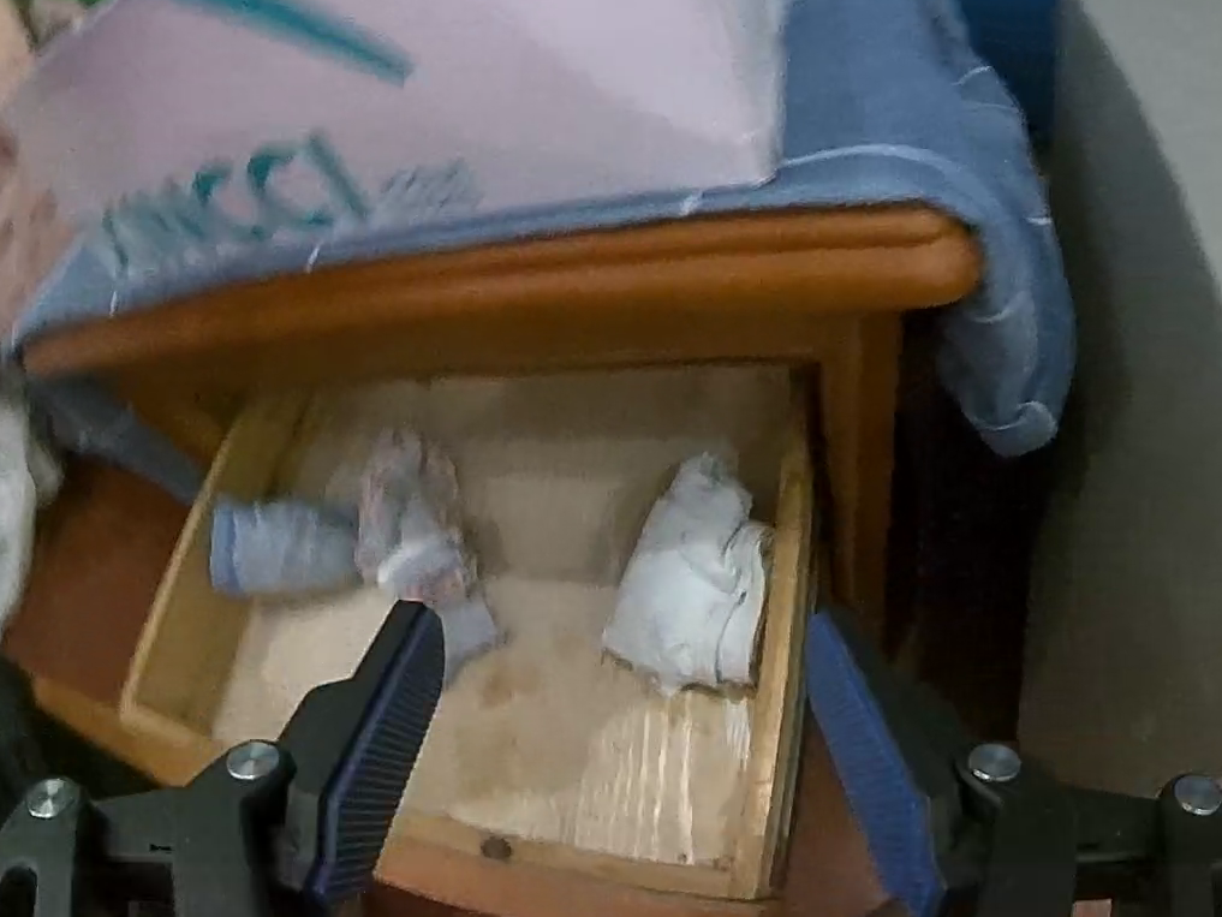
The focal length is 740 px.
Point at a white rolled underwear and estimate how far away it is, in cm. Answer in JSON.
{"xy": [696, 584], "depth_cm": 32.4}
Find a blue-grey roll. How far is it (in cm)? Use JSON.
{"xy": [275, 542], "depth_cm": 40.5}
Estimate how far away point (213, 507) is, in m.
0.418
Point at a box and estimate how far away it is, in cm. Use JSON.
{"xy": [455, 67], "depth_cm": 17.2}
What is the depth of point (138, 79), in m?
0.185
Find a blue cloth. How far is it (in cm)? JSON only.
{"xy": [936, 127], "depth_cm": 19.3}
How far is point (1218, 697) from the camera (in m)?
0.141
